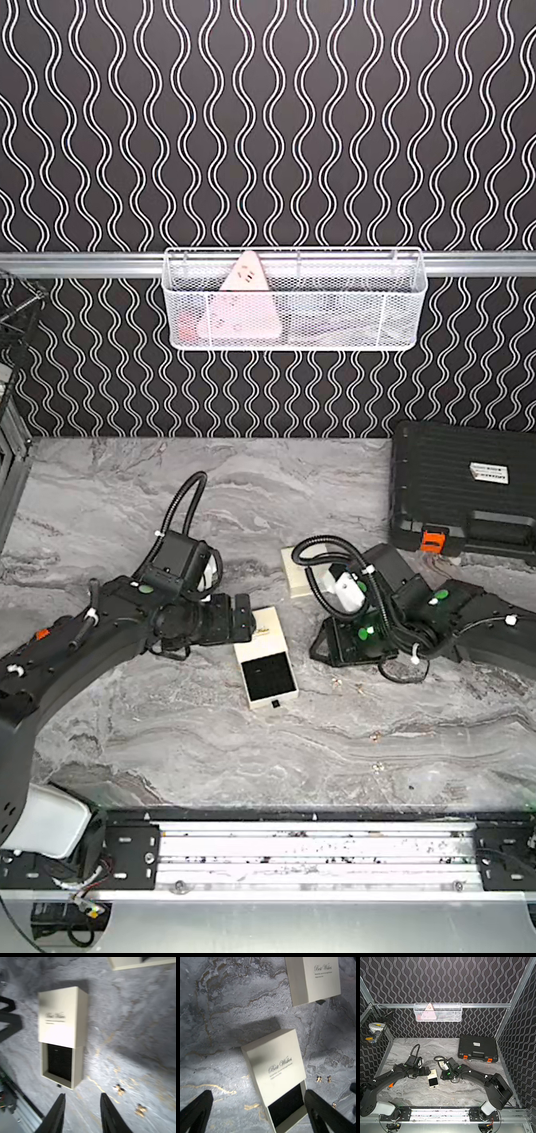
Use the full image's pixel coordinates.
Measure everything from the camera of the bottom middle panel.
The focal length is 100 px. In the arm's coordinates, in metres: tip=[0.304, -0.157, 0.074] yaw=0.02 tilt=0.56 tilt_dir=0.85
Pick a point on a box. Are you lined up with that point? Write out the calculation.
Box: pixel (280, 1070)
Where the gripper would land: (243, 1071)
Offset right in the picture ≈ 0.044 m
Offset up in the picture ≈ 0.008 m
Picture right, in the arm's axes = (cos(yaw), sin(yaw)) = (cos(0.02), sin(0.02)) = (1.000, 0.020)
Picture up, in the arm's axes = (-sin(yaw), cos(yaw)) = (-0.020, 1.000)
Move = offset right * picture right + offset up * picture up = 0.044 * (1.000, 0.020) + 0.008 * (-0.020, 1.000) = (0.044, 0.009) m
Target = tip + move = (0.304, -0.157) + (0.044, 0.009) = (0.348, -0.148) m
Length of the move = sqrt(0.044^2 + 0.009^2) = 0.045 m
Lined up (within 0.02 m)? 0.045 >= 0.02, so no
